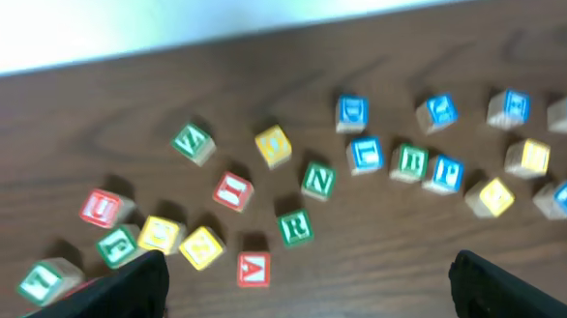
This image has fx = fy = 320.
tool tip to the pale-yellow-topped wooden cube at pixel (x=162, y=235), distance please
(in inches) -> 9.8 in
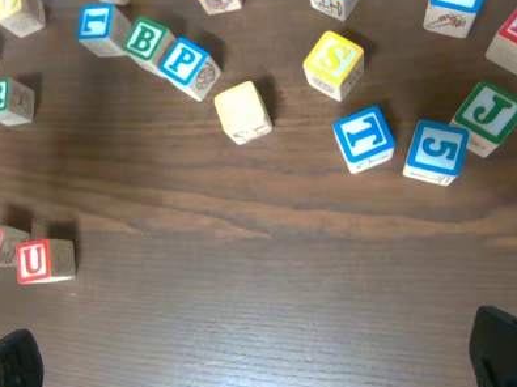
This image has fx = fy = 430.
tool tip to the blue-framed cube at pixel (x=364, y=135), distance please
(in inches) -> 8.0 in
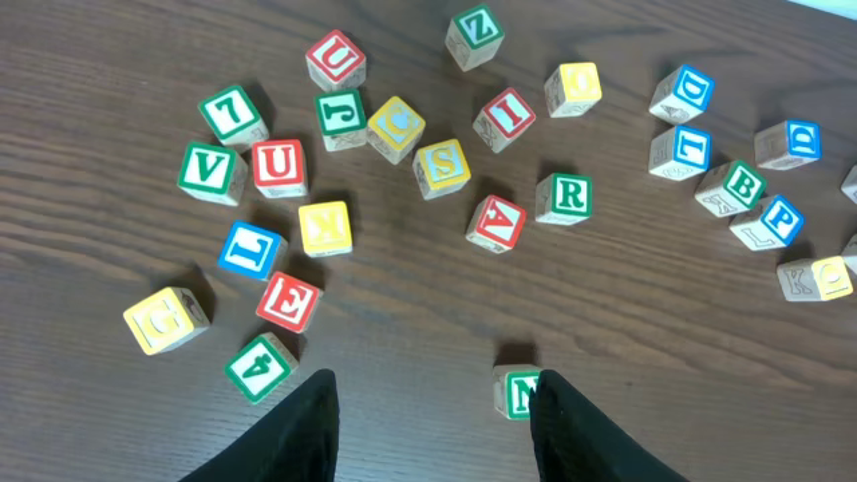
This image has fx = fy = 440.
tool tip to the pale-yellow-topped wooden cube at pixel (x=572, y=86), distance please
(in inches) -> 11.3 in
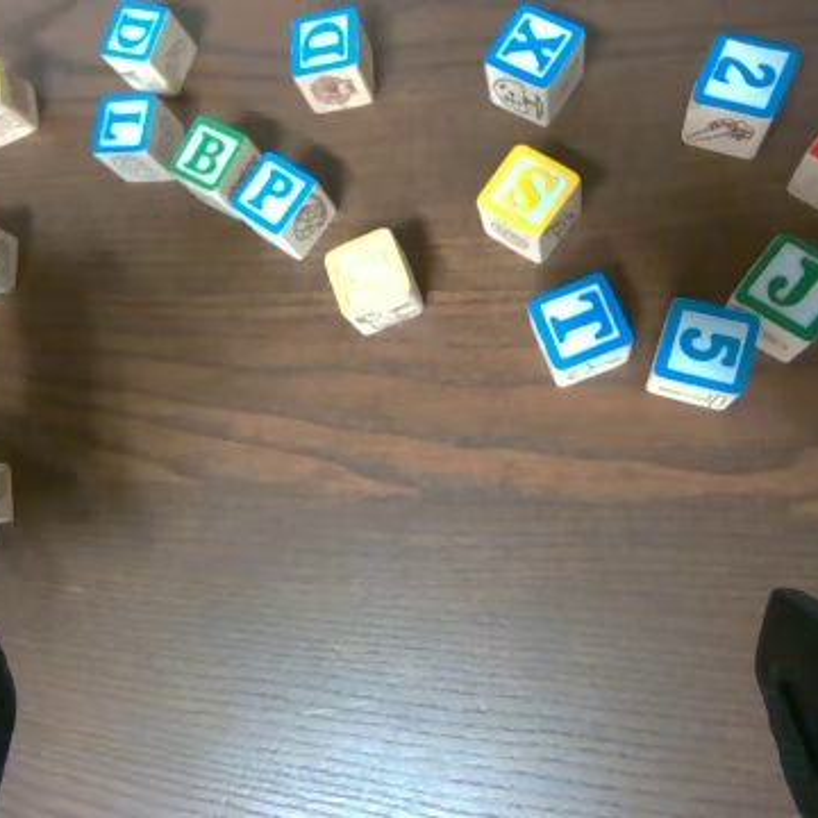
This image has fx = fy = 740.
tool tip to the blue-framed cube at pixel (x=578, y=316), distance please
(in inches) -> 8.1 in
